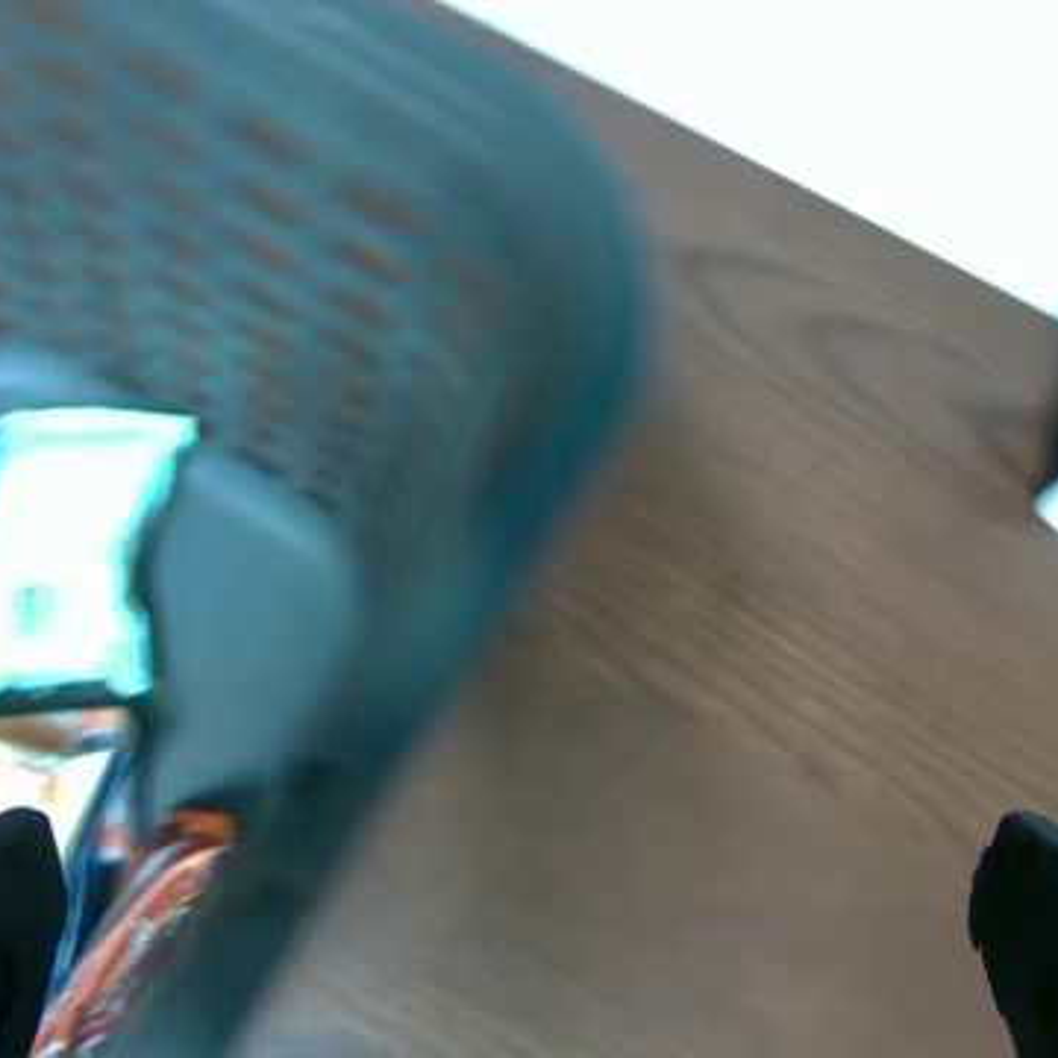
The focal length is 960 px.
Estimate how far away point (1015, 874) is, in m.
0.09
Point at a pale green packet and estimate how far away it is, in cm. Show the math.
Position in the image: (51, 630)
Endpoints: (43, 691), (93, 410)
Size in the image = sqrt((93 - 43)**2 + (691 - 410)**2) = 285 px
True size ~ 12.0 cm
Depth = focal length * true size / size in the image = 960 * 12.0 / 285 = 40.4 cm
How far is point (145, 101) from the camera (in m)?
0.26
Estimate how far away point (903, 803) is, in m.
0.47
